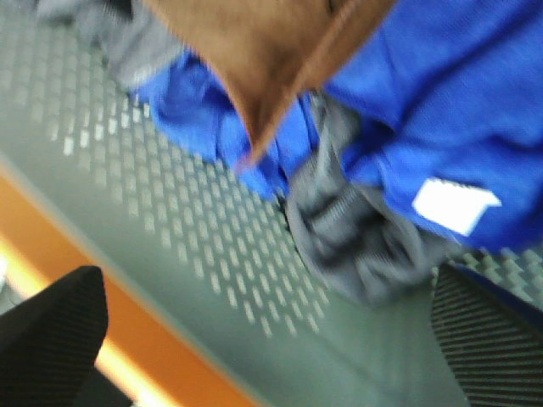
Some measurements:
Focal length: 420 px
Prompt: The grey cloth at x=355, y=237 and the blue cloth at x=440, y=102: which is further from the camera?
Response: The grey cloth.

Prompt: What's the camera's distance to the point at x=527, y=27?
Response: Roughly 17.7 centimetres.

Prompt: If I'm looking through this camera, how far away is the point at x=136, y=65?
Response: Roughly 23.3 centimetres.

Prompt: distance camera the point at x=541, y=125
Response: Roughly 18.6 centimetres.

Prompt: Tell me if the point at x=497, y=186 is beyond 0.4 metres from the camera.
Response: No.

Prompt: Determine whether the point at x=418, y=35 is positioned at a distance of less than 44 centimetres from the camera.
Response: Yes.

